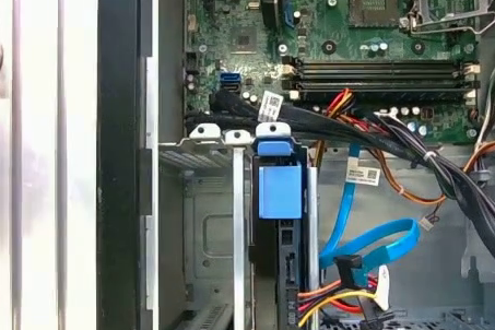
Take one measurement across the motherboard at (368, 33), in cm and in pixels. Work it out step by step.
True span ≈ 24.2 cm
Opposite edges: (186, 33), (474, 33)
Span in pixels = 474 − 186 = 288 px
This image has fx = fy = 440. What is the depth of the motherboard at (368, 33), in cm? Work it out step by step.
Distance from the camera = focal length × true span ÷ span in pixels = 440 × 24.2 ÷ 288 = 37.0 cm
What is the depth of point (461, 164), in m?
0.367
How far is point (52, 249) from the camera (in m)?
0.375
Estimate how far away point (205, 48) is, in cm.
36.1
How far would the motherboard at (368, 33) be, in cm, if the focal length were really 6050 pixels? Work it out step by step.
Distance from the camera = focal length × true span ÷ span in pixels = 6050 × 24.2 ÷ 288 = 508.4 cm
